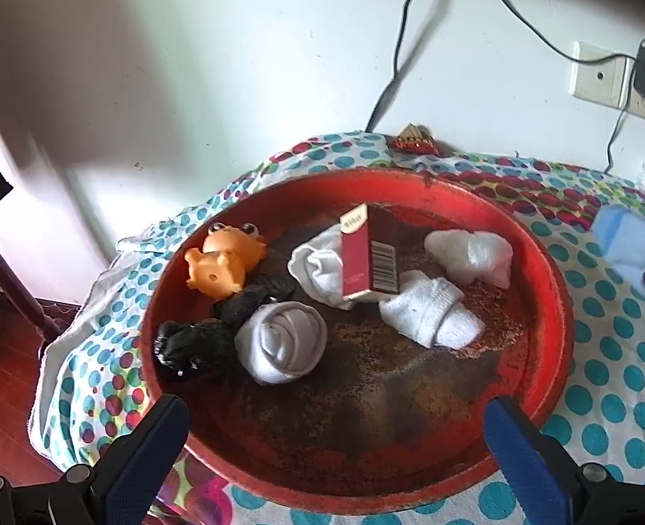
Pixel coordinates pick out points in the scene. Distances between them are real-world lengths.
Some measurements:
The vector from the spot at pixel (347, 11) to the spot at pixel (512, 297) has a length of 396 mm.
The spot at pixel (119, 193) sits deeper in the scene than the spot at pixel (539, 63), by 314 mm.
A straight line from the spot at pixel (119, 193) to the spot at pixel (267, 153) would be 371 mm long.
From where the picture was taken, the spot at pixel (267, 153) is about 549 mm away.
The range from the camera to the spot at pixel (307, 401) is 219 mm.
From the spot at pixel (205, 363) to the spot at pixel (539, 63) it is 513 mm.
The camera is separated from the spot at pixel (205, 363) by 203 mm.
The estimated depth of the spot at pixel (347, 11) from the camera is 375 mm.
